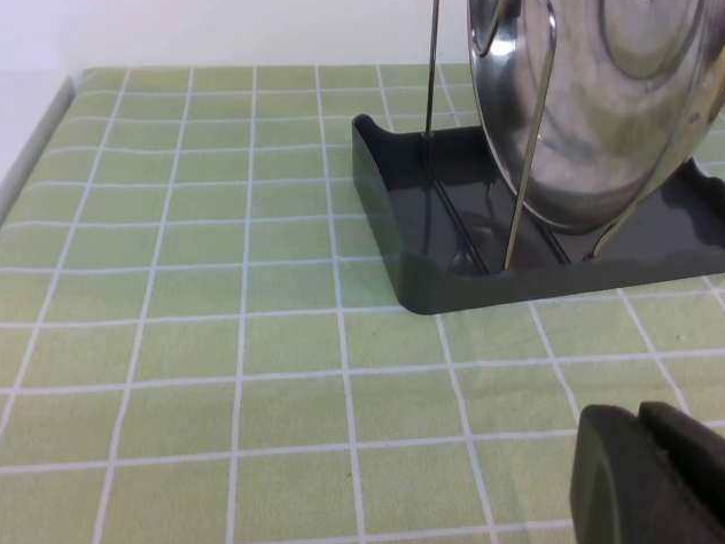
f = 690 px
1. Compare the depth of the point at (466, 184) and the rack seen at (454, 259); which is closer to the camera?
the rack seen at (454, 259)
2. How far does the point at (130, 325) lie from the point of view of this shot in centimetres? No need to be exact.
approximately 34 cm
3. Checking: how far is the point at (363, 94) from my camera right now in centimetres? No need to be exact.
approximately 54 cm
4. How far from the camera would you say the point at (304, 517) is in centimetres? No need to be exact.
approximately 27 cm
